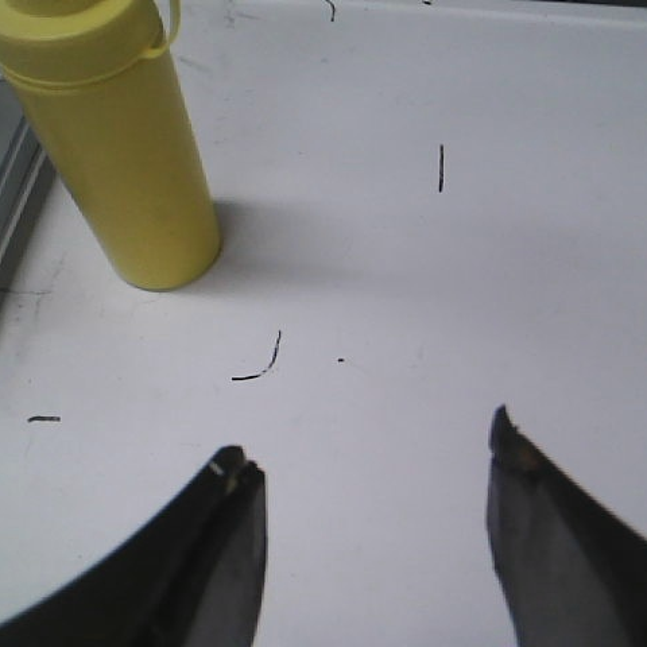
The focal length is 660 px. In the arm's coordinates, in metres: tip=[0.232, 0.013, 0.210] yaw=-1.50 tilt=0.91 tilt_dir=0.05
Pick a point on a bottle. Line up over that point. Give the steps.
Bottle: pixel (86, 64)
Going straight down, the gripper lands at: (369, 626)
Offset right in the picture ≈ -0.098 m
Offset up in the picture ≈ 0.164 m
Picture right, in the arm's axes = (cos(yaw), sin(yaw)) = (cos(-1.50), sin(-1.50)) = (0.071, -0.997)
Picture up, in the arm's axes = (-sin(yaw), cos(yaw)) = (0.997, 0.071)
Move = offset right × picture right + offset up × picture up = -0.098 × (0.071, -0.997) + 0.164 × (0.997, 0.071) = (0.157, 0.109) m
Target = tip + move = (0.232, 0.013) + (0.157, 0.109) = (0.389, 0.122) m
Length of the move = √(0.157² + 0.109²) = 0.191 m
Lined up to begin with (within 0.02 m)? 0.191 ≥ 0.02, so no
